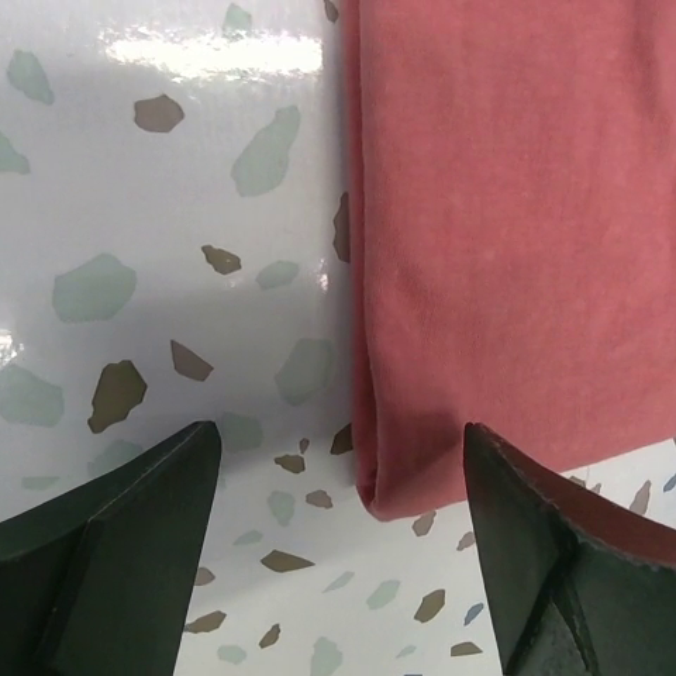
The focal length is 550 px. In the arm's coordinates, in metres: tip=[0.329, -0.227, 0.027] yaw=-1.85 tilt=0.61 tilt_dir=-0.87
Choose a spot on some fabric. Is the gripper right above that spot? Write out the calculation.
Fabric: pixel (580, 183)
Spot straight below the gripper: (320, 407)
Error right in the picture ≈ 0.082 m
Error up in the picture ≈ 0.063 m
Picture right, in the arm's axes = (cos(yaw), sin(yaw)) = (cos(-1.85), sin(-1.85)) = (-0.276, -0.961)
Picture up, in the arm's axes = (-sin(yaw), cos(yaw)) = (0.961, -0.276)
Move = error right × picture right + error up × picture up = 0.082 × (-0.276, -0.961) + 0.063 × (0.961, -0.276) = (0.038, -0.096) m
Target = tip + move = (0.329, -0.227) + (0.038, -0.096) = (0.367, -0.323) m
Distance to move = √(0.038² + (-0.096)²) = 0.103 m
Lined up (within 0.02 m)? 0.103 ≥ 0.02, so no
